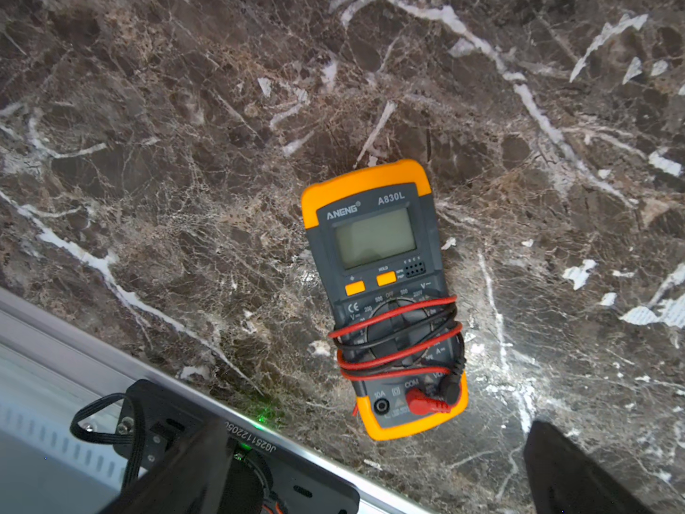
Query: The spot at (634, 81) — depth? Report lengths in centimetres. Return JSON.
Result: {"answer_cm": 15.2}
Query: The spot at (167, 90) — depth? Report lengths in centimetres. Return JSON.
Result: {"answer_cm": 20.9}
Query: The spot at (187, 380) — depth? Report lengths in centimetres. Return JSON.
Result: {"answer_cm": 26.0}
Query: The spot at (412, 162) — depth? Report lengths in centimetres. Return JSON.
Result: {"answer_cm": 16.0}
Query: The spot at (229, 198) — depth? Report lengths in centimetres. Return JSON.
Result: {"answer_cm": 21.7}
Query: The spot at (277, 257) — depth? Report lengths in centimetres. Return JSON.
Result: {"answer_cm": 22.0}
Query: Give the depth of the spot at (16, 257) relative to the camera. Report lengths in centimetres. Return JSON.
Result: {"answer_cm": 26.6}
